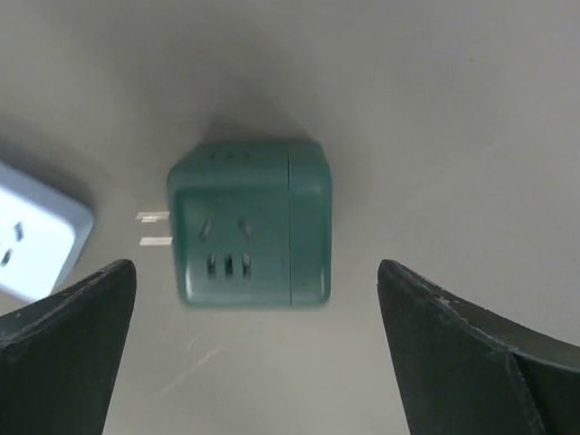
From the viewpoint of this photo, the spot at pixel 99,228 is 21.1 cm away.
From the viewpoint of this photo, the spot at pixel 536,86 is 19.1 cm away.
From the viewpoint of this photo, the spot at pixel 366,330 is 23.2 cm away.
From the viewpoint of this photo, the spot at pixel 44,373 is 8.4 cm away.
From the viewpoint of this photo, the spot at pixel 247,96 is 19.1 cm away.
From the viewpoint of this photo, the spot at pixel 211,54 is 18.5 cm away.
